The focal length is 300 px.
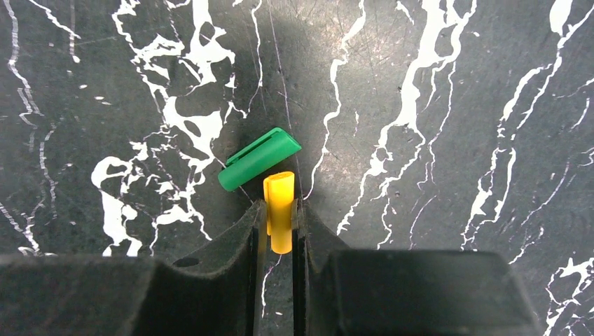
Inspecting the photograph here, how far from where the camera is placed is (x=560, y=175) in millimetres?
165

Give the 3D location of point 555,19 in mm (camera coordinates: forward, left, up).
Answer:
(135, -116, 68)

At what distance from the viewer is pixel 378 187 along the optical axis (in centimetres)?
16.2

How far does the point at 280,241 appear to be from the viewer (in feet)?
0.49

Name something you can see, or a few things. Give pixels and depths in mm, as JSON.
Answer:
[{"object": "yellow cap", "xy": [280, 196], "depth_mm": 144}, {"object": "green cap", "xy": [259, 159], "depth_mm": 141}]

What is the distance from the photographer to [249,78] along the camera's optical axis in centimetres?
13.8

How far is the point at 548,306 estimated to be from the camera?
0.659 ft

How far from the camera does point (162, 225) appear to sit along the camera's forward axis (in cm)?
16.3

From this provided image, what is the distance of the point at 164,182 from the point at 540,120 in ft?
0.64

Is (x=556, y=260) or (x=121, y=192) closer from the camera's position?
(x=121, y=192)

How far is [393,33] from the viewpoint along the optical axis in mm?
134

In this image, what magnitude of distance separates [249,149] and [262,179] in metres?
0.02

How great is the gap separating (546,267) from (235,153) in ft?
0.66

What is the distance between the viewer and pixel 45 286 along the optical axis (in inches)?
1.25

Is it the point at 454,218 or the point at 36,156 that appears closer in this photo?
the point at 36,156

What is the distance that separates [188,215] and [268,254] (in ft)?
0.16

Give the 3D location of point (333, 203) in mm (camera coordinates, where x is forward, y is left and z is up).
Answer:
(164, -19, -17)

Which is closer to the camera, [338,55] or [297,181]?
[338,55]
